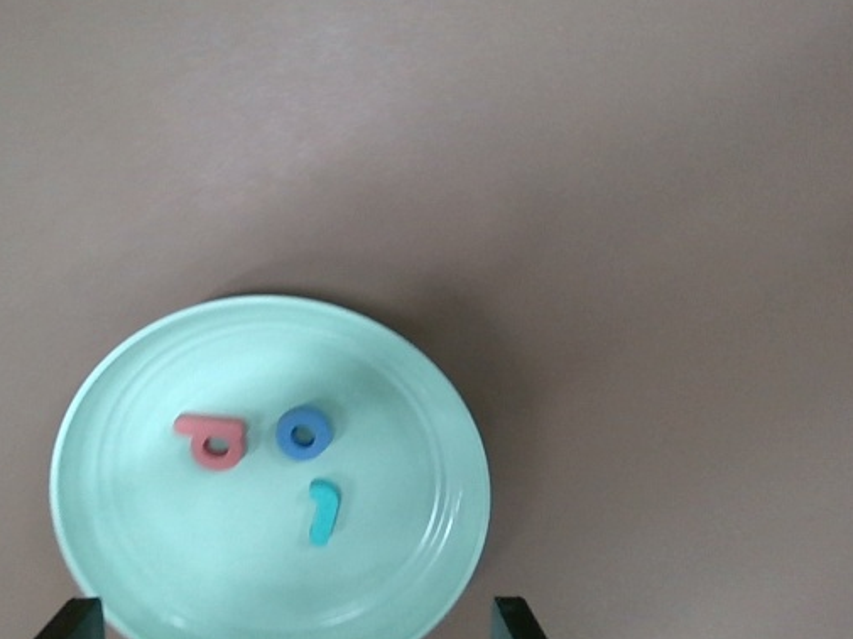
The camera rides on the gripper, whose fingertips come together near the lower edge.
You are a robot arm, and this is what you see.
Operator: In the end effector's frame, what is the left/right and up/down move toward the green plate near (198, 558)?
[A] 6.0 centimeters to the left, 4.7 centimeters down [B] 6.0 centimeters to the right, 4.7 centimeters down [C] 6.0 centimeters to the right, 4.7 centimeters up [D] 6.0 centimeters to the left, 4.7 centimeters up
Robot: A
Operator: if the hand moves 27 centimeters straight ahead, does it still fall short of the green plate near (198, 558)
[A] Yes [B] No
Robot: B
